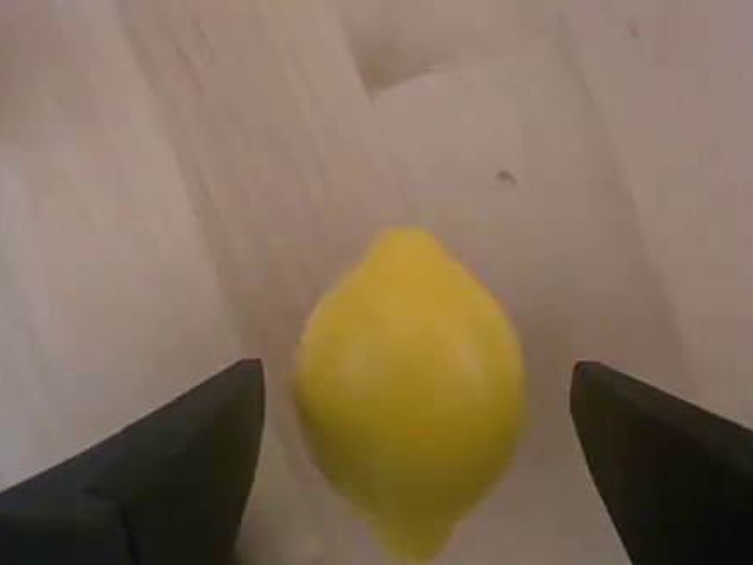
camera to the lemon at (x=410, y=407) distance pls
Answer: About 9.2 cm
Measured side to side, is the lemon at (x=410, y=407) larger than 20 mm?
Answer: Yes
